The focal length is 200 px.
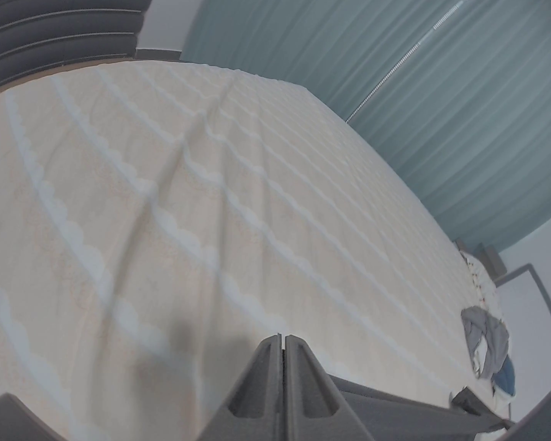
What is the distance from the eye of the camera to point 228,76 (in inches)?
18.90

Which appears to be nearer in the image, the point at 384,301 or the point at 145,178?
the point at 145,178

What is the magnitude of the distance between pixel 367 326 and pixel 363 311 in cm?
1.9

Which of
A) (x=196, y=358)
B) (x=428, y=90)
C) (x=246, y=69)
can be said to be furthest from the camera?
(x=246, y=69)

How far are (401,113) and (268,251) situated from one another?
4.673 ft

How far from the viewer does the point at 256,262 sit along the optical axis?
0.19 m

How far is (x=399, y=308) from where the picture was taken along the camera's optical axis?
276 millimetres

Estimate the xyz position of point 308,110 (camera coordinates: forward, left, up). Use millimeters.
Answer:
(710, -123, 422)

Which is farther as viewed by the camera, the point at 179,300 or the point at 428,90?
the point at 428,90

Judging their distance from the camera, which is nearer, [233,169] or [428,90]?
[233,169]

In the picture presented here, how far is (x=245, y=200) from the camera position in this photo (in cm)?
23.1

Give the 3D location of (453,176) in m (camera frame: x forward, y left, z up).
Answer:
(1.107, -1.249, 0.342)

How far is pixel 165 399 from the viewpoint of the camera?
0.09 meters

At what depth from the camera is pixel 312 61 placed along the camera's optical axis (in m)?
1.17

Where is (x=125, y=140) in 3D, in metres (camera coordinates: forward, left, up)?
(0.184, 0.166, 0.091)

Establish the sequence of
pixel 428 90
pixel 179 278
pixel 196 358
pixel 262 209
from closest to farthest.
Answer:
pixel 196 358, pixel 179 278, pixel 262 209, pixel 428 90

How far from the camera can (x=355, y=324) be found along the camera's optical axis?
0.680ft

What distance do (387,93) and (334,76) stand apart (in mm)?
366

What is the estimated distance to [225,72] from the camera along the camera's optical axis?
0.50m

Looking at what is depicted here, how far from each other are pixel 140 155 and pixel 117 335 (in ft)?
0.57

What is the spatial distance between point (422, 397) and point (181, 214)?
0.41 metres

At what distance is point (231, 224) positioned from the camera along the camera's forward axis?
0.20 meters

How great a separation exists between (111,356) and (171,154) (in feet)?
0.66
